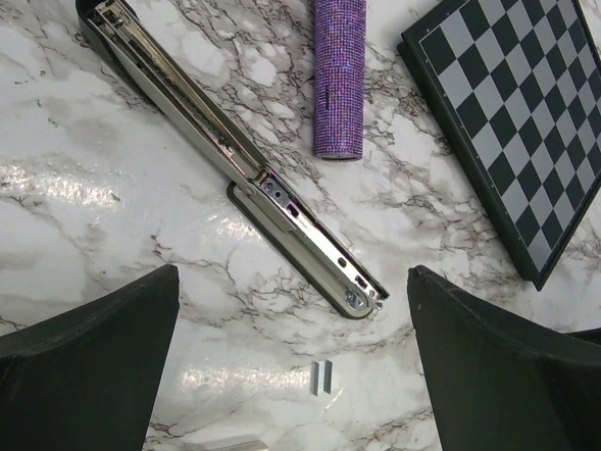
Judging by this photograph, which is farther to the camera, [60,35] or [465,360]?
[60,35]

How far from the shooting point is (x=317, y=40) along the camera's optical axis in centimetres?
30.6

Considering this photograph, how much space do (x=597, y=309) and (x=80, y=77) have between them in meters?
0.661

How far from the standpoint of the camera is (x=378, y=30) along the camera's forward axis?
357mm

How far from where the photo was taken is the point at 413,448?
36.8cm

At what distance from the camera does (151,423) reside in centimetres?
25.7

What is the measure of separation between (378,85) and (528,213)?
0.740 ft

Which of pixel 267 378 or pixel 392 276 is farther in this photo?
pixel 392 276

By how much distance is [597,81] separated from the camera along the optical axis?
51.8 centimetres

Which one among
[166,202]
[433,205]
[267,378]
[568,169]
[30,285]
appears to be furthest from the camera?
[568,169]

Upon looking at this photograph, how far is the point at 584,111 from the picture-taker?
0.498 m

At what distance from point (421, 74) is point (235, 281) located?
25.0cm

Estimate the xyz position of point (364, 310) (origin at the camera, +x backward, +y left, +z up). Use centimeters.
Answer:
(-33.1, -5.3, -7.1)

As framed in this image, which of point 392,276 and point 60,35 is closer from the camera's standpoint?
point 60,35

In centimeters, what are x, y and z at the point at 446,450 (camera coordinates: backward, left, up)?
(-10.9, -4.0, -6.2)

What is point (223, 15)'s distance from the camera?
28.6 centimetres

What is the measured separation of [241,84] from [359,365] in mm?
246

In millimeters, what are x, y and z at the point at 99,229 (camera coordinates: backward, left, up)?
(-244, 122, -2)

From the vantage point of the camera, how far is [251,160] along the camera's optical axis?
0.269 m

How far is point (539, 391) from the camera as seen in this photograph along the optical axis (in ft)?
0.209

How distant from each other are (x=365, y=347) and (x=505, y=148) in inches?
10.03

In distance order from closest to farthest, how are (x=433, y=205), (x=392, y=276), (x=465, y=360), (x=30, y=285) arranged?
1. (x=465, y=360)
2. (x=30, y=285)
3. (x=392, y=276)
4. (x=433, y=205)
